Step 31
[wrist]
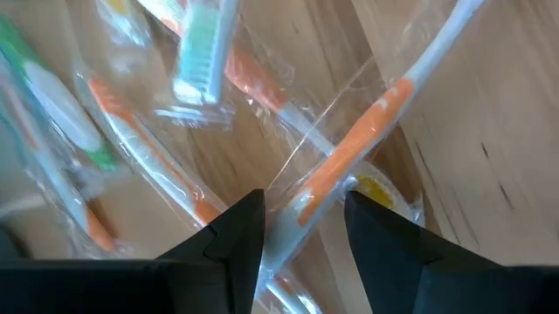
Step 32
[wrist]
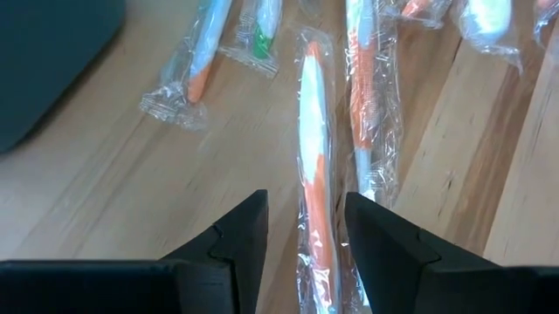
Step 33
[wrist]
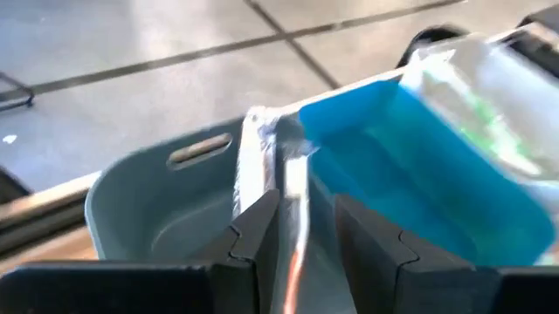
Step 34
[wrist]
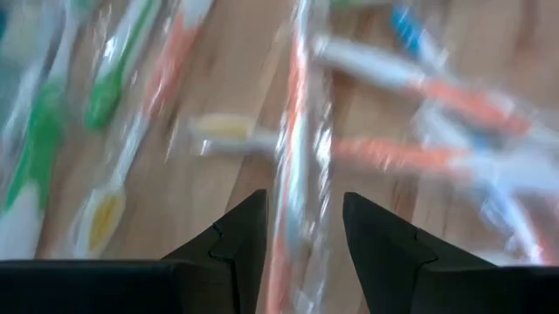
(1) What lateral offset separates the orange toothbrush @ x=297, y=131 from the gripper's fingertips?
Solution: Roughly 3 mm to the left.
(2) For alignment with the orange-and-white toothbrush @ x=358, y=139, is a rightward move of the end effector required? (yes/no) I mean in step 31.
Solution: yes
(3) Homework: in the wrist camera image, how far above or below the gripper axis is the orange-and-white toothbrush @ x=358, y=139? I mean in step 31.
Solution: Target offset 27 mm up.
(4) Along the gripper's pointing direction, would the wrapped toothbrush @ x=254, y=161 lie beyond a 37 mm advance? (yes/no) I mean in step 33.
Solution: yes
